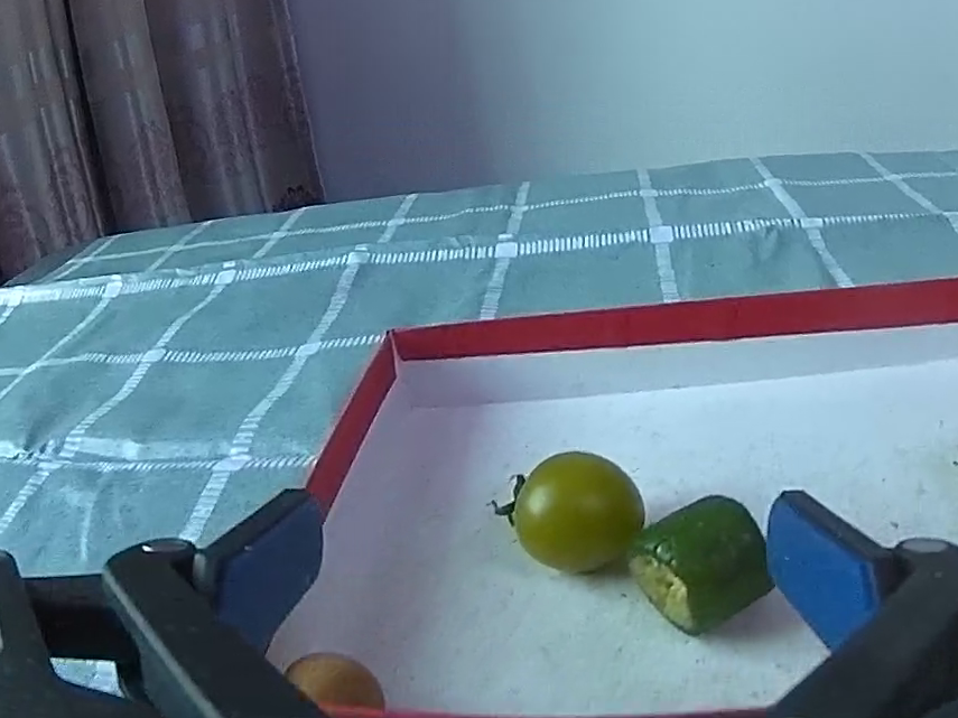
If this photo were rotated a quarter turn clockwise, would the green tomato at (578,507) end up above or below the brown round fruit at (329,679)?
Answer: below
Scanning this photo from top to bottom, which do you reach first, the green tomato at (578,507) or the brown round fruit at (329,679)?
Answer: the green tomato
If this photo were rotated 90 degrees counterclockwise, would the brown round fruit at (329,679) end up nearer the top or bottom?
Answer: bottom
